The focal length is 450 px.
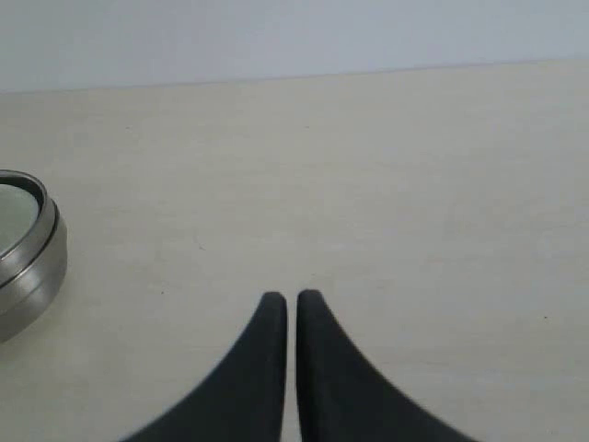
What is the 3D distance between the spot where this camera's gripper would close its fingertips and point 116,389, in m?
0.217

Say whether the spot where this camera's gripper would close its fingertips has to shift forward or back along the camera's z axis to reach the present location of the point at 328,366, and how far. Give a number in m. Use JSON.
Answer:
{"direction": "back", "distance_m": 0.040}

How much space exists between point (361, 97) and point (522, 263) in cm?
32.0

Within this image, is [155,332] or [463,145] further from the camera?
[463,145]

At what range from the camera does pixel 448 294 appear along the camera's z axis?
1.069ft

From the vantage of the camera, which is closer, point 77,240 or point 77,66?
point 77,240

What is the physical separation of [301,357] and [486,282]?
279 mm

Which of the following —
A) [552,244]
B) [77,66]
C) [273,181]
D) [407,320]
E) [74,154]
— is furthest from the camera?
[77,66]

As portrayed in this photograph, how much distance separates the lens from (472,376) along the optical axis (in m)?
0.276

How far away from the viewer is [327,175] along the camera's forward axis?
1.493 feet

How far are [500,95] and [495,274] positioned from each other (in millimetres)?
313

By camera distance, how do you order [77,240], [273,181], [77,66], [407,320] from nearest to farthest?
[407,320] → [77,240] → [273,181] → [77,66]

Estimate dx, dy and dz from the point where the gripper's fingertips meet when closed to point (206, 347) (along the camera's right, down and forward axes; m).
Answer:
(-0.057, 0.066, 0.186)

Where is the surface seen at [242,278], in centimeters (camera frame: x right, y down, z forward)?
(-3.9, 5.9, 35.3)

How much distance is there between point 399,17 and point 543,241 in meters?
0.371

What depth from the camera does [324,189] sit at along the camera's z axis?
1.435ft

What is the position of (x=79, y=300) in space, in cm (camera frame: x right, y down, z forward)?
(-16.2, 7.5, 34.8)

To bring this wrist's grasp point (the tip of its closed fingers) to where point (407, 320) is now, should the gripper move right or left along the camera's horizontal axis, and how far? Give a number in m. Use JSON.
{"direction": "right", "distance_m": 0.078}

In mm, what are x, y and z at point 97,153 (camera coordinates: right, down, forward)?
(-225, -56, 525)

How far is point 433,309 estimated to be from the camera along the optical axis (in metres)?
0.316

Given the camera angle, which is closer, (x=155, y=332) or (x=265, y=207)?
(x=155, y=332)

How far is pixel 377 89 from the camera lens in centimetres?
60.6

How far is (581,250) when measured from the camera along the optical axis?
34.9 centimetres

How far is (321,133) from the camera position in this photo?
523mm

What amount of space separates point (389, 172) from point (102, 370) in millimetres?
302

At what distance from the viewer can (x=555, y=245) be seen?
356 mm

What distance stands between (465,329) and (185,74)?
0.523 metres
